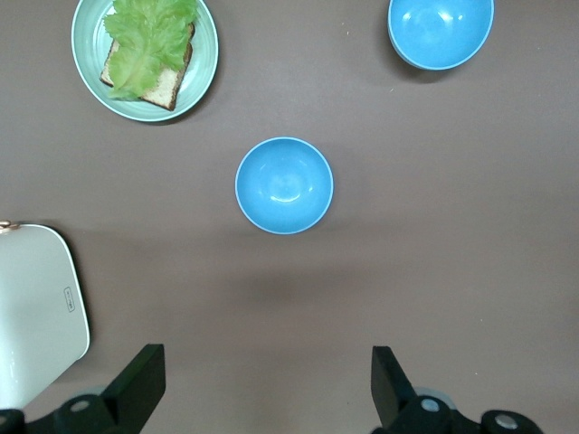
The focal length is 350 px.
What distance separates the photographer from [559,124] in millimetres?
514

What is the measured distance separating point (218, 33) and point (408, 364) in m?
0.598

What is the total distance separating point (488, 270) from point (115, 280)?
1.963 ft

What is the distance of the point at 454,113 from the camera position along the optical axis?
0.512m

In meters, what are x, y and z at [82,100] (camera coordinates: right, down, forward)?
(-0.308, -0.177, 0.511)

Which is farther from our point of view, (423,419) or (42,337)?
(42,337)

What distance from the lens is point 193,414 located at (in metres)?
0.609

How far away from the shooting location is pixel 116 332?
0.579m

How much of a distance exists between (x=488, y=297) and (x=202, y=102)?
1.775 feet

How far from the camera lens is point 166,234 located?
54.8 cm

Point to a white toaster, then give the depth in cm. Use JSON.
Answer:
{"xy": [37, 308], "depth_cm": 45.3}

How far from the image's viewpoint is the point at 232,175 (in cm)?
53.1

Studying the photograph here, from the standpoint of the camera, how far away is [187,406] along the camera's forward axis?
0.605m

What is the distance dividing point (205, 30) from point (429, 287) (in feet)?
1.671

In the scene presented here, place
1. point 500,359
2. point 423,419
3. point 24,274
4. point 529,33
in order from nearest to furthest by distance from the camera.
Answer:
point 423,419 → point 24,274 → point 529,33 → point 500,359

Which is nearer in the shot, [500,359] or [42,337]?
[42,337]

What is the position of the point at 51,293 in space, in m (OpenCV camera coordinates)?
(-0.335, 0.101, 0.482)

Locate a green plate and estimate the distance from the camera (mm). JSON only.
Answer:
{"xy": [204, 72], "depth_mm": 496}

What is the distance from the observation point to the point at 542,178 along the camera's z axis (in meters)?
0.529
